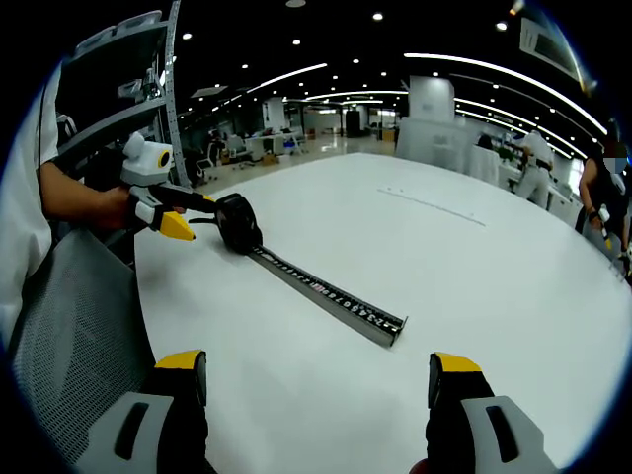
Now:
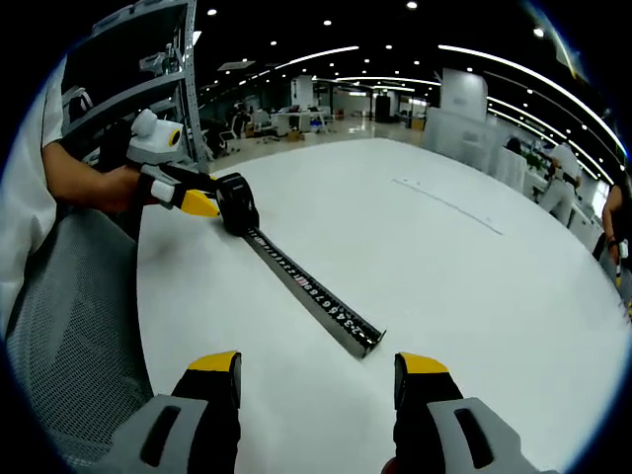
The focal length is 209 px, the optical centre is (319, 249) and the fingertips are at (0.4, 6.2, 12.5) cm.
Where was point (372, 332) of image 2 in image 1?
[395, 321]
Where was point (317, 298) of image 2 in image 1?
[337, 300]
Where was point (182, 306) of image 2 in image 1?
[195, 324]
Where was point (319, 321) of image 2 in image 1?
[341, 320]
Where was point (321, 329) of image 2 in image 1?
[344, 326]
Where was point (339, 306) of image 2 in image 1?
[359, 304]
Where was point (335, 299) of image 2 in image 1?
[354, 299]
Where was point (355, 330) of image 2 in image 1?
[379, 322]
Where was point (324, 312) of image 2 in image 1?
[347, 312]
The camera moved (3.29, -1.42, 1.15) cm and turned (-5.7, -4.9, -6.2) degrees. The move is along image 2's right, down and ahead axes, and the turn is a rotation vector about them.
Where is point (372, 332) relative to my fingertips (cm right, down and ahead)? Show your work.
Match in image 1: (395, 321)
Lens distortion: small
Corrected for the turn = (395, 321) rotated by (5.7, 4.9, 6.2) degrees = (406, 309)
Parallax in x = 406 − 372 = 34 px
Pixels from centre = 406 − 319 = 87 px
Depth = (focal length × move right − pixels from centre × move ahead) / parallax = (209 × 3.29 − 87 × 1.15) / 34 = (687.61 − 100.05) / 34 = 587.56 / 34 = 17.3 cm
Right of the camera ≈ 4.8 cm
Down from the camera ≈ 7.4 cm
From the fingertips = (right, down, depth) − fingertips = (4.8, 7.4, 17.3) − (0.4, 6.2, 12.5) = (4.4, 1.2, 4.8) cm
Between the fingers? no
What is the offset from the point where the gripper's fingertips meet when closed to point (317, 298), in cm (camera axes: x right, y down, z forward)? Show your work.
Match in image 1: (337, 300)
Lens distortion: small
Corrected for the turn = (337, 300) rotated by (5.7, 4.9, 6.2) degrees = (350, 281)
Parallax in x = 350 − 317 = 33 px
Pixels from centre = 350 − 319 = 31 px
Depth = (focal length × move right − pixels from centre × move ahead) / parallax = (209 × 3.29 − 31 × 1.15) / 33 = (687.61 − 35.65) / 33 = 651.96 / 33 = 19.8 cm
Right of the camera = (x − centre x) × depth / focal length = (317 − 319) × 19.8 / 209 = -0.2 cm
Down from the camera = (y − centre y) × depth / focal length = (298 − 249) × 19.8 / 209 = 4.6 cm
From the fingertips = (right, down, depth) − fingertips = (-0.2, 4.6, 19.8) − (0.4, 6.2, 12.5) = (-0.6, -1.6, 7.3) cm
Between the fingers? no
